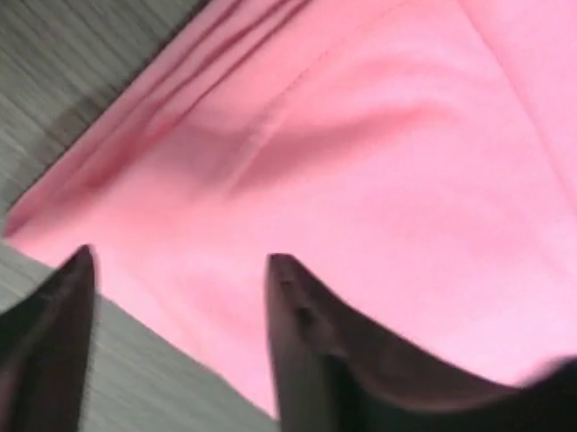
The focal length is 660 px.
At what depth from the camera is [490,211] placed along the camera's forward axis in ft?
0.803

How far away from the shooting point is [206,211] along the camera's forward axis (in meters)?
0.207

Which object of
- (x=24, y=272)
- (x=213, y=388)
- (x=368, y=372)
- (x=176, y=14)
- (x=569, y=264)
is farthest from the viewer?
(x=569, y=264)

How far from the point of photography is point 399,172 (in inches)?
8.76

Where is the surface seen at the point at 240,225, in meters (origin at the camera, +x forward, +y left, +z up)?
(0.214, 0.016, -0.003)

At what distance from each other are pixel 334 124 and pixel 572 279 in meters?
0.134

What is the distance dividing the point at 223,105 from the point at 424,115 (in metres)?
0.065

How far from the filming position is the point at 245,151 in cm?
19.9

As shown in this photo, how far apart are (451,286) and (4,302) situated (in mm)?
161

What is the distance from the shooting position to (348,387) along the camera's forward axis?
0.081 m

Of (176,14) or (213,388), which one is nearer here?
(176,14)

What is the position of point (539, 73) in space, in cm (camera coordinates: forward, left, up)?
(21.8, -7.8, 4.5)

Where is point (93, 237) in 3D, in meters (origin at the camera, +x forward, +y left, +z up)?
(0.199, 0.060, -0.007)

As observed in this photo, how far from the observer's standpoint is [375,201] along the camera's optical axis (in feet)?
0.741

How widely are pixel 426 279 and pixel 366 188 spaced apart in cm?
5.2

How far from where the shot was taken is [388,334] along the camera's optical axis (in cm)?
9.9

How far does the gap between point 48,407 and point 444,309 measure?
19.6 centimetres

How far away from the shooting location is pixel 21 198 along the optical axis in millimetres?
184

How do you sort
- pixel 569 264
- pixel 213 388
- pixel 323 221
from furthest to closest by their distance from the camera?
pixel 569 264, pixel 213 388, pixel 323 221

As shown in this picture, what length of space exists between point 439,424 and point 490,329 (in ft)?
0.786

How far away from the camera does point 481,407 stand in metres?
0.046

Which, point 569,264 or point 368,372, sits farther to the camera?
point 569,264

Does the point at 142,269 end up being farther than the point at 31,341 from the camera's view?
Yes
